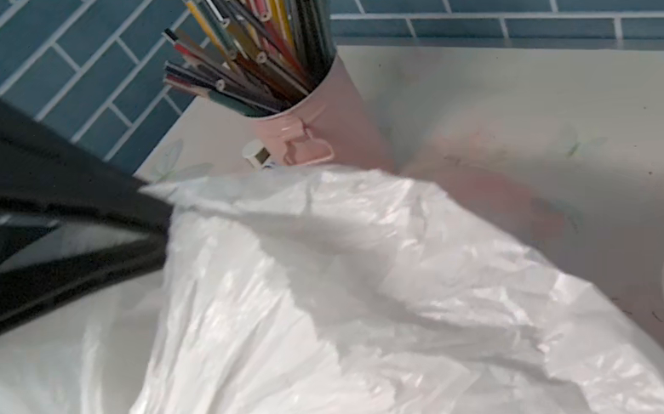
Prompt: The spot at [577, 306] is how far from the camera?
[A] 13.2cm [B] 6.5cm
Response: [A]

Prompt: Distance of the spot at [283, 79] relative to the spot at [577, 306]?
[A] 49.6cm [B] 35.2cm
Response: [B]

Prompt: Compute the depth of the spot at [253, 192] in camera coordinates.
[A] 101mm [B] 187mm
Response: [B]

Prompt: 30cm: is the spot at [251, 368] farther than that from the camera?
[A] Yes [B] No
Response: [B]

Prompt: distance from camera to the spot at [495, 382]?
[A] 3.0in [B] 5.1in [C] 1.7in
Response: [B]

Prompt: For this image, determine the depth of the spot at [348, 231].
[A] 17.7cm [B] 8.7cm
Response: [A]

